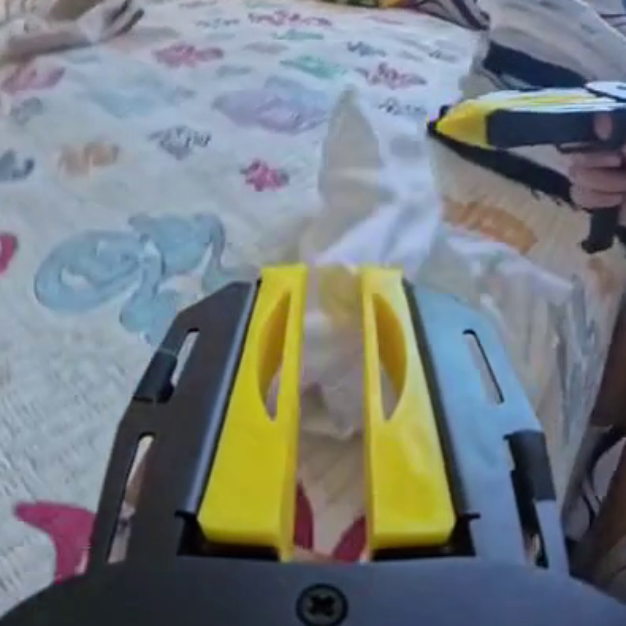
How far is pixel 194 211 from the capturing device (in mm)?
396

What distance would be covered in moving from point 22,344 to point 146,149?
0.288m

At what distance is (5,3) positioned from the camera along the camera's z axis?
1089mm

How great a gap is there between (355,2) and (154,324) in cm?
159.6

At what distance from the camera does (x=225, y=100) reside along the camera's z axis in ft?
1.898

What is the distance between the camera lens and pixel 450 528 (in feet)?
0.210

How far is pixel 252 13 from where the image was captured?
1.054m

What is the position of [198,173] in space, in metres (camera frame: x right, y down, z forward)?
(-0.121, -0.144, 0.442)

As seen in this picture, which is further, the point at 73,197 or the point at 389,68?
the point at 389,68

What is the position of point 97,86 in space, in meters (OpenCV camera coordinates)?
(-0.351, -0.349, 0.601)

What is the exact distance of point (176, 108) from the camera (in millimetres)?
546

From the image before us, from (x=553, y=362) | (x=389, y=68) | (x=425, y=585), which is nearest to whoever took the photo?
(x=425, y=585)

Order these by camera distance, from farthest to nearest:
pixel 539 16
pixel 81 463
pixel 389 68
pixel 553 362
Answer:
pixel 389 68
pixel 539 16
pixel 553 362
pixel 81 463

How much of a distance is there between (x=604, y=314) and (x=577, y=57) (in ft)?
1.036

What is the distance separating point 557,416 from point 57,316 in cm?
36.4

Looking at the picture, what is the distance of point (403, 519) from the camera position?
6.6 cm

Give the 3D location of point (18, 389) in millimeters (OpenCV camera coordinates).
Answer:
(-184, 52, 244)

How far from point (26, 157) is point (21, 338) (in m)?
0.294

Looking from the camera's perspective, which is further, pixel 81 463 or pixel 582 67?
pixel 582 67

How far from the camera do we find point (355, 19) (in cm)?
110.8

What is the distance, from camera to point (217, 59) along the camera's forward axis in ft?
2.404

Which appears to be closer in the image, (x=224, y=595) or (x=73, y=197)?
(x=224, y=595)

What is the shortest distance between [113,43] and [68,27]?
0.352 ft
